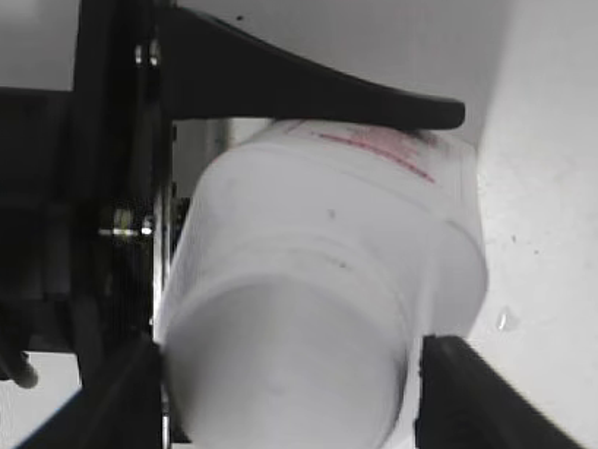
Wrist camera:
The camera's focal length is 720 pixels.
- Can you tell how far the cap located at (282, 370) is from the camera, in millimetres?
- 106 mm
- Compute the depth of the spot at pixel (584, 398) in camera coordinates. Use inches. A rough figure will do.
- 9 in
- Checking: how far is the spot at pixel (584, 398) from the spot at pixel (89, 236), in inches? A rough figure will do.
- 7 in
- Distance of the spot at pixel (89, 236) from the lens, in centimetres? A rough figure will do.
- 15 cm
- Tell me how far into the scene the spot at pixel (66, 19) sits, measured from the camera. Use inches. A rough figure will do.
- 9 in
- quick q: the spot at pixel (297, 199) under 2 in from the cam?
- no
